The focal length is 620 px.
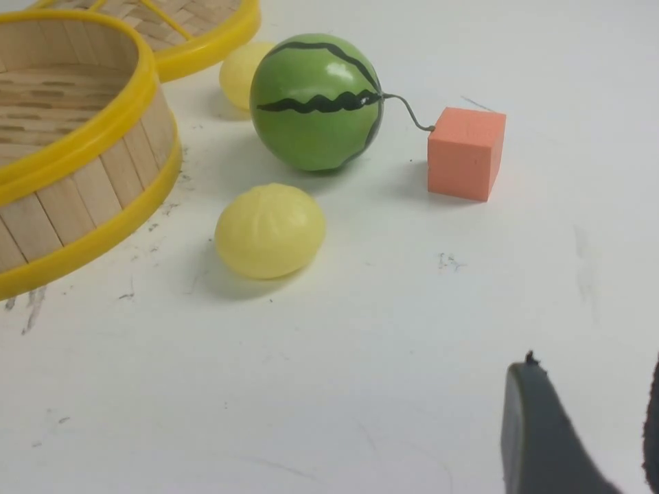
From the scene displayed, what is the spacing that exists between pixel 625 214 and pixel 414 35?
0.249 m

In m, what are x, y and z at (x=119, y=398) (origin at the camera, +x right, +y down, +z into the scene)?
(-0.091, 0.066, 0.274)

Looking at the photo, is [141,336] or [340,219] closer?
[141,336]

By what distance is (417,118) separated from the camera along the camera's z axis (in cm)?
41.7

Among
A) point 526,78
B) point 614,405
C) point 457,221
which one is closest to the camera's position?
point 614,405

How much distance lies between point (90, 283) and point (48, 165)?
0.209 ft

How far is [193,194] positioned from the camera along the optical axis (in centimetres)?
37.8

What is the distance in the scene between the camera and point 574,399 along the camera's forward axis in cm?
25.2

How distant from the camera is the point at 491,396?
0.255 meters

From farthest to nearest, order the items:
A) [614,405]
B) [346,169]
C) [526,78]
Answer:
[526,78]
[346,169]
[614,405]

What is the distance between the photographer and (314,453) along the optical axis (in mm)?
245

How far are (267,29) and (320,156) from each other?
0.756 feet

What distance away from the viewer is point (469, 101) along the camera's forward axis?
0.424 meters

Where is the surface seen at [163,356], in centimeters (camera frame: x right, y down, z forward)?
(-7.6, 5.0, 28.9)

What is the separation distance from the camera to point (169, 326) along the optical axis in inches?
11.88

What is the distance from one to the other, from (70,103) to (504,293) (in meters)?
0.300

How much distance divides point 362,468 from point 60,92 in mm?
325

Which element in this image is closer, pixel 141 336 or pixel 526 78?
pixel 141 336

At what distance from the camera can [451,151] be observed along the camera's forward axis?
336 millimetres

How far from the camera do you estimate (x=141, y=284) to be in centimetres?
32.5

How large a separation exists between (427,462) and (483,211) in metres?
0.152

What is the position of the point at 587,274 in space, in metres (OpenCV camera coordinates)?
(0.125, 0.014, 0.299)

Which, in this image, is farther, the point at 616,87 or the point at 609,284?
the point at 616,87
